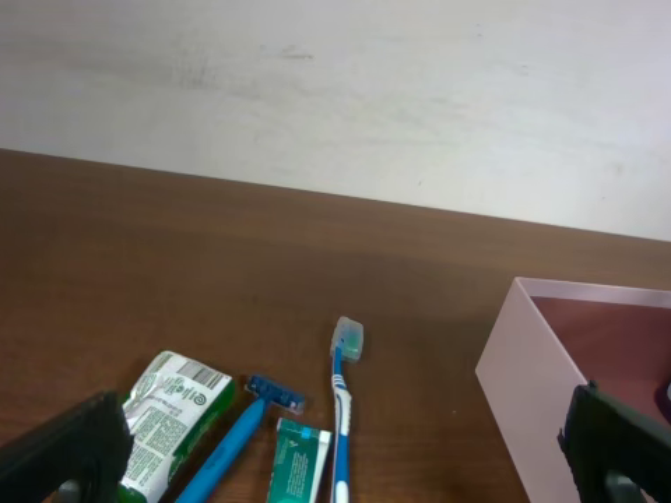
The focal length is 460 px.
A list of the two items meant to run from right to left was accidentally written left to right. Which item heads that mistaken list, the toothpaste tube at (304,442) or the green packet at (183,391)?
1. the toothpaste tube
2. the green packet

2. the green packet

Where should a robot be, right or left of the green packet at (183,391), to pull it away from the side edge of the picture it's nearest?
1. left
2. right

2. right

